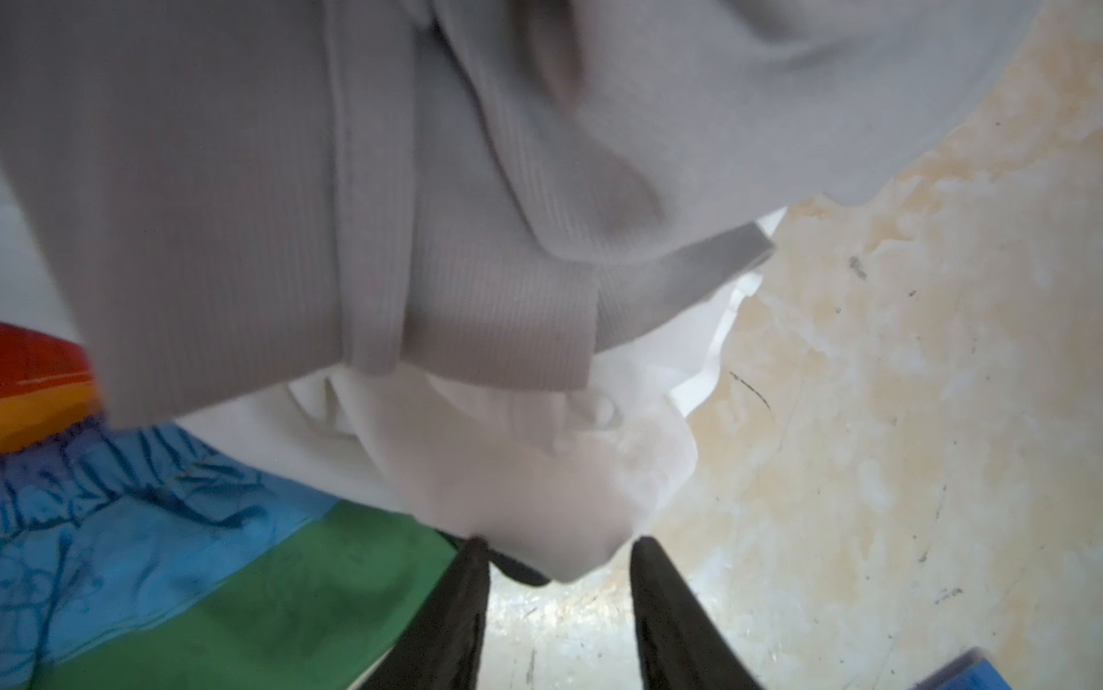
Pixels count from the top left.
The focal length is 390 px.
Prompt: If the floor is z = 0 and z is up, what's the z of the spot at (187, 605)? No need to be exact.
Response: 1 inch

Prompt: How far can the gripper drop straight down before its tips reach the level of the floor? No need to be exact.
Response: 2 inches

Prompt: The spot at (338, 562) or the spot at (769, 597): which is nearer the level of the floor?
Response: The spot at (769, 597)

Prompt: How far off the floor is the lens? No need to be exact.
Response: 6 inches

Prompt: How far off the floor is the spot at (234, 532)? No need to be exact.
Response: 1 inch

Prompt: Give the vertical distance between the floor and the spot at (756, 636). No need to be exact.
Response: 0 inches

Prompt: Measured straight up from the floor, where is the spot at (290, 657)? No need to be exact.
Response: 1 inch

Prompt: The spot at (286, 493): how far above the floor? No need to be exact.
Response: 1 inch

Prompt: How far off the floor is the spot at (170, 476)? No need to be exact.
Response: 1 inch

